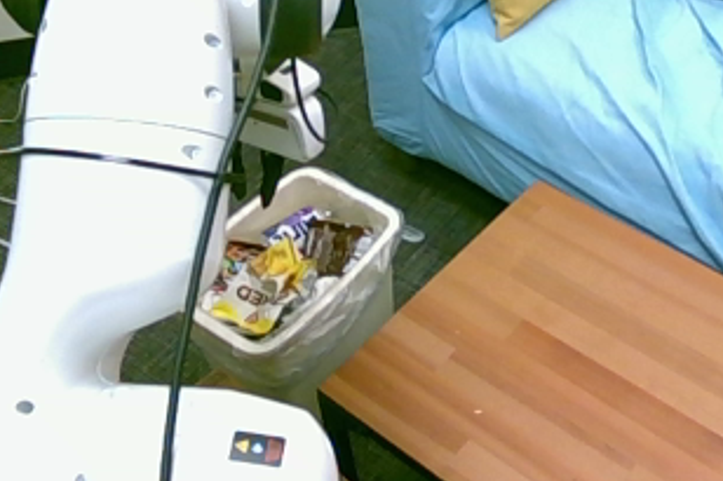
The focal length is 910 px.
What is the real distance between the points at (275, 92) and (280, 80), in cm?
1.7
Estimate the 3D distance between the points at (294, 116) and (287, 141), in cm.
4.7
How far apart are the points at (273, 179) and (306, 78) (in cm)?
15.7
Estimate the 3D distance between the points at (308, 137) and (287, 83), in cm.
6.9
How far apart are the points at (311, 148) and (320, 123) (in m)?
0.03
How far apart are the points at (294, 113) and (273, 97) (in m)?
0.03
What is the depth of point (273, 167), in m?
1.16
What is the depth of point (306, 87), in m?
1.08
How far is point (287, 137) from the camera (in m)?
1.11
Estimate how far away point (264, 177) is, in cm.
117.5
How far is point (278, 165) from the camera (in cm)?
117.2
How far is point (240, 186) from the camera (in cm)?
120.6
